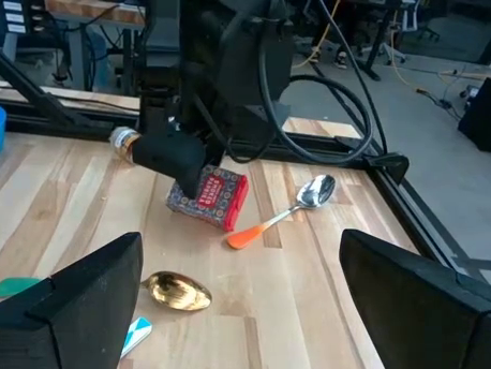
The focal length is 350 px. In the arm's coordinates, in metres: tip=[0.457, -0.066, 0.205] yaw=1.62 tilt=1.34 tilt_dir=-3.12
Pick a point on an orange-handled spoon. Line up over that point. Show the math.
Orange-handled spoon: pixel (315, 193)
Where the gripper would land: below the picture
Gap right in the picture ~ 0.146 m
Gap up in the picture ~ 0.320 m
Picture right, in the arm's axes = (cos(yaw), sin(yaw)) = (cos(1.62), sin(1.62)) = (-0.049, 0.999)
Picture up, in the arm's axes = (-sin(yaw), cos(yaw)) = (-0.999, -0.049)
Move = gap right * picture right + gap up * picture up = 0.146 * (-0.049, 0.999) + 0.320 * (-0.999, -0.049) = (-0.327, 0.130) m
Goal = tip + move = (0.457, -0.066) + (-0.327, 0.130) = (0.130, 0.064) m
Length of the move = sqrt((-0.327)**2 + 0.130**2) = 0.352 m
Lined up to begin with (within 0.02 m)? 0.352 >= 0.02, so no
